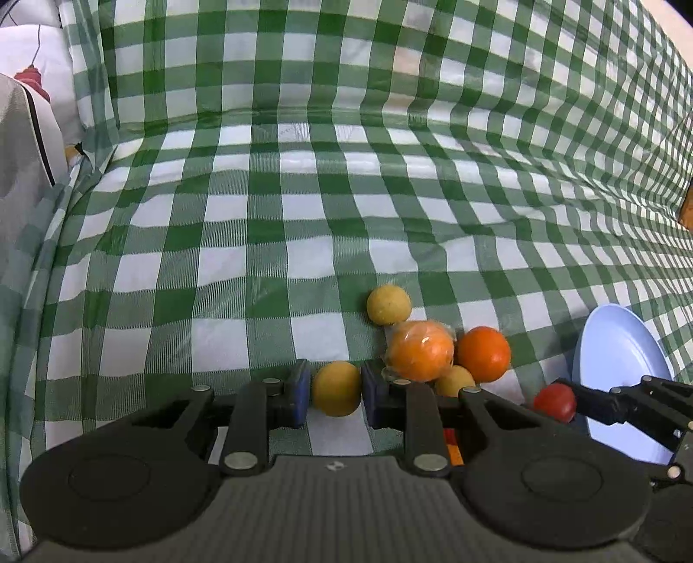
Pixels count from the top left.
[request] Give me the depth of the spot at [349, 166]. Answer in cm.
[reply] 28.5 centimeters or so.
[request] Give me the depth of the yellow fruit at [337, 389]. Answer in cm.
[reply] 14.1 centimeters or so.
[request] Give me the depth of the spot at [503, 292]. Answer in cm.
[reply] 23.9 centimeters or so.
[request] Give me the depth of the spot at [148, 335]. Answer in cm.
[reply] 16.5 centimeters or so.
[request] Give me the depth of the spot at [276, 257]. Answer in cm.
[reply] 21.1 centimeters or so.
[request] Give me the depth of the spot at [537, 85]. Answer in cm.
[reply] 31.6 centimeters or so.
